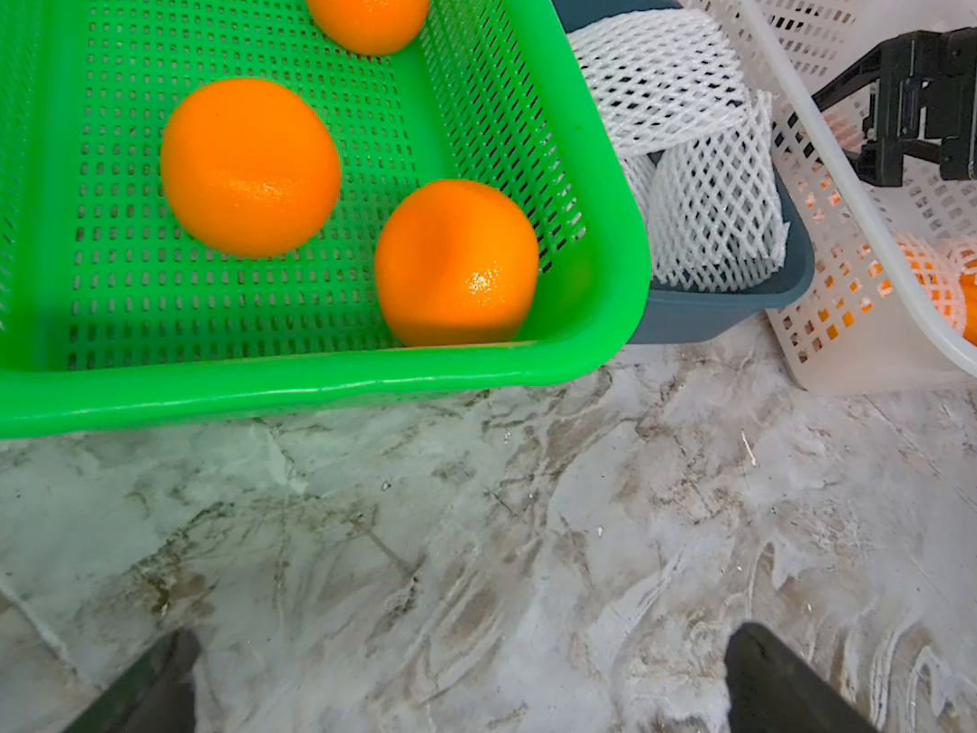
Query: Could a small leftward step, from the camera's view, help line the gripper up with the bare orange at x=247, y=148?
Result: yes
Query: With pixel columns counted from the left edge, is the centre column minus the bare orange at x=247, y=148's column positive or negative?
Result: positive
